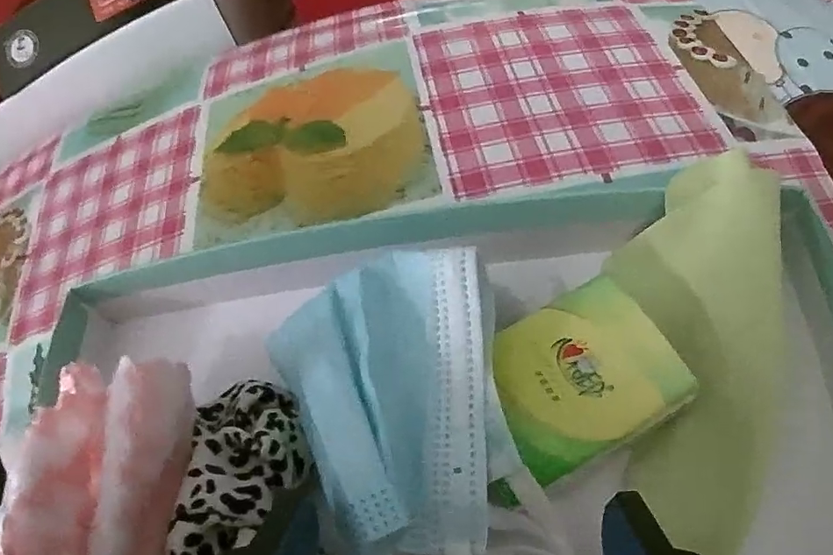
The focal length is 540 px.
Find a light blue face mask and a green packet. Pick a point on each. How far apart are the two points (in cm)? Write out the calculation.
Light blue face mask: at (384, 360), depth ~ 14.4 cm
Green packet: at (584, 373), depth ~ 14.6 cm
Offset in the image plane ~ 5.5 cm
Depth offset = 14.6 - 14.4 = 0.2 cm
Distance = sqrt(offset in the image plane**2 + depth offset**2) = sqrt(5.5**2 + 0.2**2) = 5.5 cm
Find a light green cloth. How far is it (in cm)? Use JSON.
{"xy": [706, 270], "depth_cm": 15.5}
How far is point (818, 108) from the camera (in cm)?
20.4
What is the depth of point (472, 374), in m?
0.14
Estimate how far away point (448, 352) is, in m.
0.14
